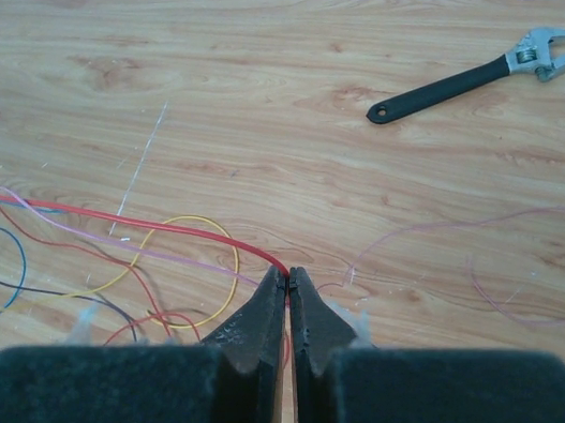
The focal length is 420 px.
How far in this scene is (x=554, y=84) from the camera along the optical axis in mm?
355

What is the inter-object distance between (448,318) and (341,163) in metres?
0.159

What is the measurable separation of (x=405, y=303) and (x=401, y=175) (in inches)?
4.37

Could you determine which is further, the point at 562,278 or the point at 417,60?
the point at 417,60

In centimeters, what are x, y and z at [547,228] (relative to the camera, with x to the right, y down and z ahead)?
(19.2, 1.2, 29.6)

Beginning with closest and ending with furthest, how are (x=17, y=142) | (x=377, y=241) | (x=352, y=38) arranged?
(x=377, y=241), (x=352, y=38), (x=17, y=142)

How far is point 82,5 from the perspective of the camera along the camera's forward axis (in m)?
0.632

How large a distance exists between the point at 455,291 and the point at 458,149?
0.411 feet

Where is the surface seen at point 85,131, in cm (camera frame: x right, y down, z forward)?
(-22.7, -9.2, 48.3)

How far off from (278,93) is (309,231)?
16.7cm

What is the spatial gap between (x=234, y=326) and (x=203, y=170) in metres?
0.331

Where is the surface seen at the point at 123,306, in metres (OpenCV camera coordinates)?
(-0.135, 0.081, 0.354)

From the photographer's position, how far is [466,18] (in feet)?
1.372

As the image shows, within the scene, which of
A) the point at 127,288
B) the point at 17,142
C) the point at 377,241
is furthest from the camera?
the point at 17,142

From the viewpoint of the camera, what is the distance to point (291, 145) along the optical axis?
395 millimetres

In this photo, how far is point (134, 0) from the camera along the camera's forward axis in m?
0.600

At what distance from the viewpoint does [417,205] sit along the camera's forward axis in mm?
332

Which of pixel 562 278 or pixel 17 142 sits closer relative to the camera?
pixel 562 278

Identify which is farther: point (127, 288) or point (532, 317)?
point (127, 288)

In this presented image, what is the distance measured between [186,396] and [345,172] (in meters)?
0.342

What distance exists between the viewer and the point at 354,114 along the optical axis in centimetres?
39.4

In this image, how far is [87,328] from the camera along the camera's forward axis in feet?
1.158

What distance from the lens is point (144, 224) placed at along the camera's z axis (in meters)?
0.389
